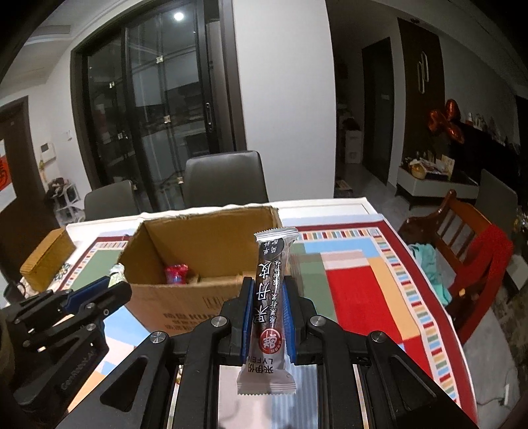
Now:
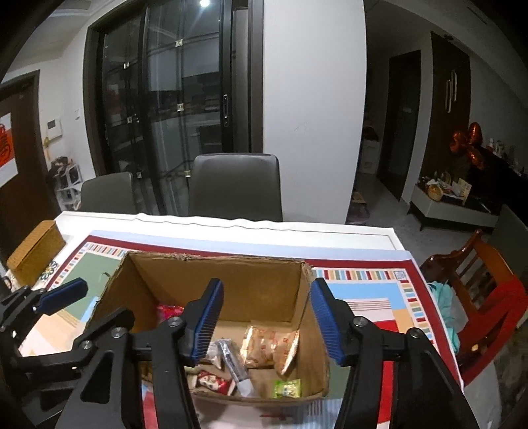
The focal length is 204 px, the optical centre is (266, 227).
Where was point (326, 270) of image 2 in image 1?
[304, 233]
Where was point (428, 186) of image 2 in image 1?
[411, 166]
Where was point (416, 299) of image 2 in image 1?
[390, 249]
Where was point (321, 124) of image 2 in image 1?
[297, 120]
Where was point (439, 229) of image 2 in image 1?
[428, 206]
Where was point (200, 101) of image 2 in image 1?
[183, 112]
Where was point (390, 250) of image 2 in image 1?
[363, 214]
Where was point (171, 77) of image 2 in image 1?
[155, 92]
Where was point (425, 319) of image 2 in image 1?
[399, 264]
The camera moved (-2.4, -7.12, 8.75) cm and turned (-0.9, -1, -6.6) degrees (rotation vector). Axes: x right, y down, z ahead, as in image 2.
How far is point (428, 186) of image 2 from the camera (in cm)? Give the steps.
Match in image 1: (411, 166)
Lens distortion: too large to triangulate
Depth by eye ≈ 156.8 cm
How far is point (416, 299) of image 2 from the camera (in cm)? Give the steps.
Match in image 1: (390, 249)
Lens distortion: too large to triangulate
Depth by eye ≈ 32.0 cm
